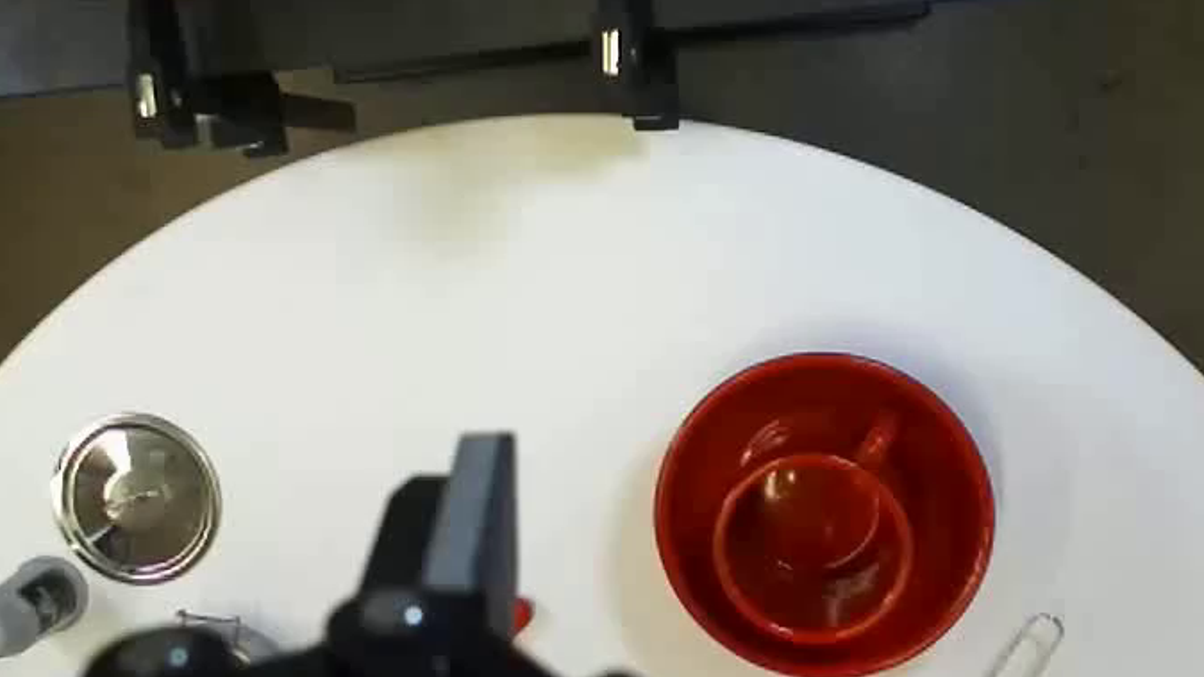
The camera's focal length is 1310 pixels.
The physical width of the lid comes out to 96 mm.
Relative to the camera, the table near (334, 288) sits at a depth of 714 mm.
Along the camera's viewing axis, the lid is 748 mm out.
